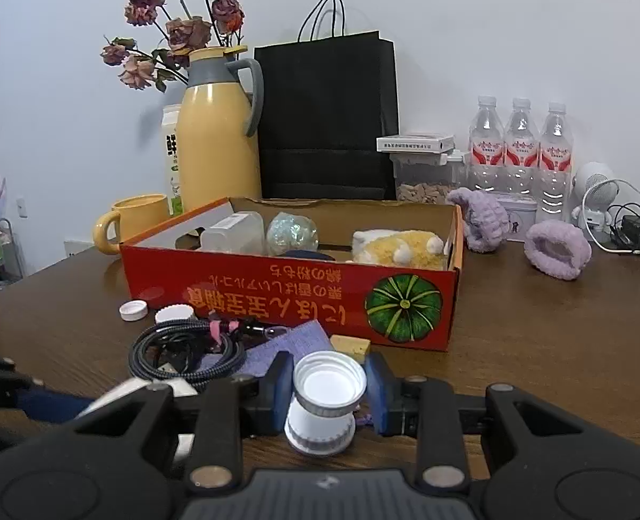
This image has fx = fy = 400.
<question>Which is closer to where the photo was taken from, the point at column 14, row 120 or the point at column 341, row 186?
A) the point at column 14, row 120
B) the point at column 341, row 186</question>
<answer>B) the point at column 341, row 186</answer>
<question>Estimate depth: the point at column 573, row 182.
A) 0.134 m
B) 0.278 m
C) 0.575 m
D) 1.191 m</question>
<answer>C) 0.575 m</answer>
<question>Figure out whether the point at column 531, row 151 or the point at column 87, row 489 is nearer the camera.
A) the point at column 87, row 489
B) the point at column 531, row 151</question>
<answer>A) the point at column 87, row 489</answer>
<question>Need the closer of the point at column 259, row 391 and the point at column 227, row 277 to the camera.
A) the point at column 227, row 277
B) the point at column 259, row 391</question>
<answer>B) the point at column 259, row 391</answer>
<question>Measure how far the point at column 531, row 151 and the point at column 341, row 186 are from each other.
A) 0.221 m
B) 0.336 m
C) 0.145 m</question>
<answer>B) 0.336 m</answer>
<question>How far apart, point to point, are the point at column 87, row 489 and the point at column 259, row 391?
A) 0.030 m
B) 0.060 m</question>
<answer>B) 0.060 m</answer>
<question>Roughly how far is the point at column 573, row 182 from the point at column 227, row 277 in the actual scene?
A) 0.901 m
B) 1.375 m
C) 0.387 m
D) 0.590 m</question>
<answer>D) 0.590 m</answer>
